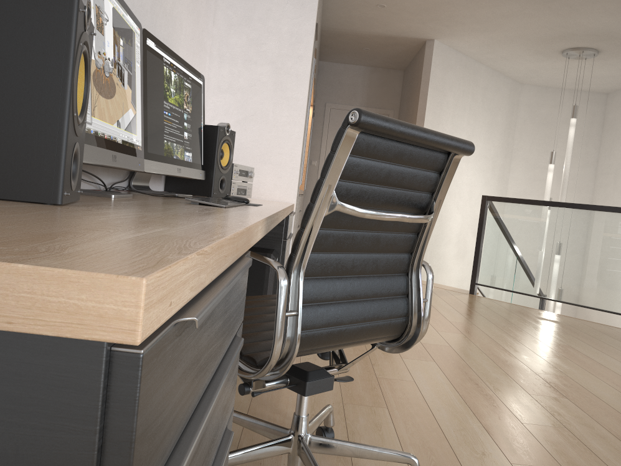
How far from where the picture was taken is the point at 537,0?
478 centimetres

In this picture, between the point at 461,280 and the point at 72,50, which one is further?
the point at 461,280

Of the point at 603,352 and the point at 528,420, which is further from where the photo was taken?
the point at 603,352

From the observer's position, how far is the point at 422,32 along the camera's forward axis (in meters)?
6.00

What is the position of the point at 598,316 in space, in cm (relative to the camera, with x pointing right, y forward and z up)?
(385, 740, -111)

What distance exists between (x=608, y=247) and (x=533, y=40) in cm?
245

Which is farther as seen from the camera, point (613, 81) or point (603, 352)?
point (613, 81)

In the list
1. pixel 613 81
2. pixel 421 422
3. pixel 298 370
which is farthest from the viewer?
pixel 613 81

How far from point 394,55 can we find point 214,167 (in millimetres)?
5179

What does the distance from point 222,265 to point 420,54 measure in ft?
21.3

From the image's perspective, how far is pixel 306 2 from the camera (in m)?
3.26

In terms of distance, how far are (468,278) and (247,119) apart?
197 inches

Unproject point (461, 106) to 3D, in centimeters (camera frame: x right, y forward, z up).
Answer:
(185, 677, 155)

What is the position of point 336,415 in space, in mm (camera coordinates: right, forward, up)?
(98, 2081, -685)

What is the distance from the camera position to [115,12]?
4.69ft

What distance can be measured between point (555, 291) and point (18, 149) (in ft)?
16.4

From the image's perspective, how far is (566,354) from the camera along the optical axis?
346 cm

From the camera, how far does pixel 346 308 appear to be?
4.36ft

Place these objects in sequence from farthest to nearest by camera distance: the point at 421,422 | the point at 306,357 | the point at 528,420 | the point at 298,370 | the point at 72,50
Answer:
the point at 306,357 → the point at 528,420 → the point at 421,422 → the point at 298,370 → the point at 72,50

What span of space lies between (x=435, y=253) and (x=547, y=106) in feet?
9.65

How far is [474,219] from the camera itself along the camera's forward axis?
7.34 meters

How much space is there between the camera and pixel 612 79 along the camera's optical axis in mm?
7025

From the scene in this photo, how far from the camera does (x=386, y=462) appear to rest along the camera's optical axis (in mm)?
1747
